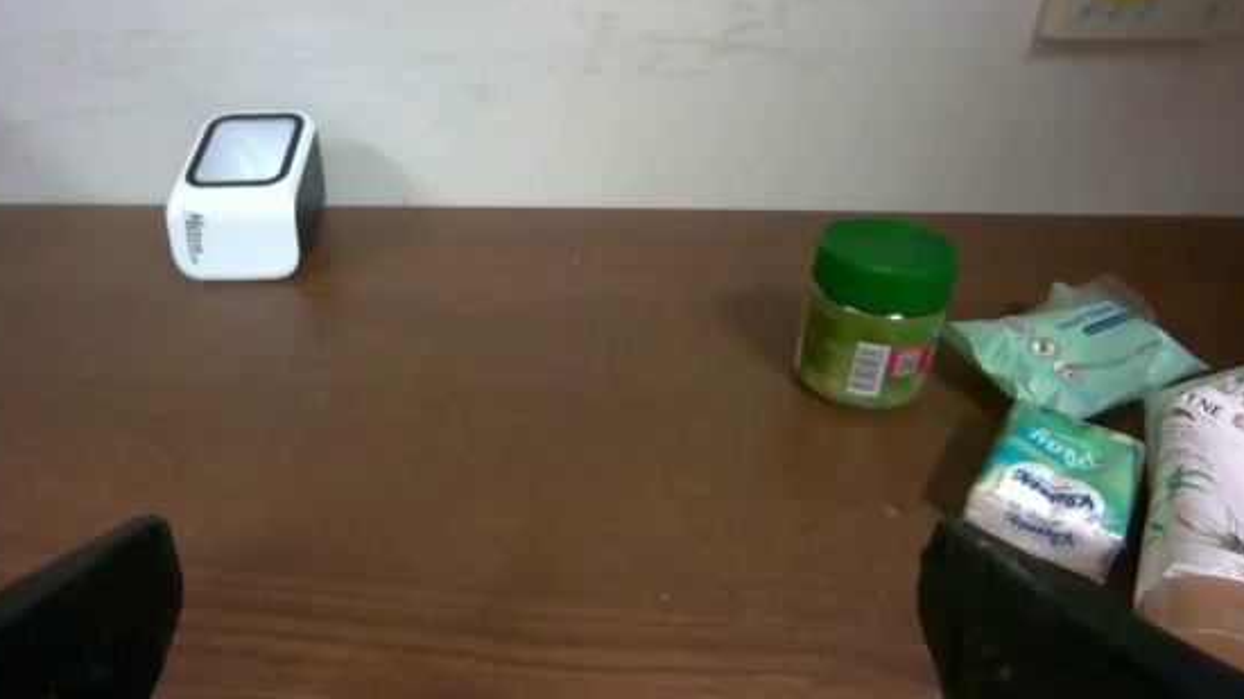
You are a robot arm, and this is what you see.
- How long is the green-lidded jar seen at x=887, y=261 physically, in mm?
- ~99 millimeters
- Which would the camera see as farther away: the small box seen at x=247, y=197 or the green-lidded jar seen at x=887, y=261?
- The small box
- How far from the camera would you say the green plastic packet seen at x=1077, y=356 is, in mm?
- ~366 millimeters
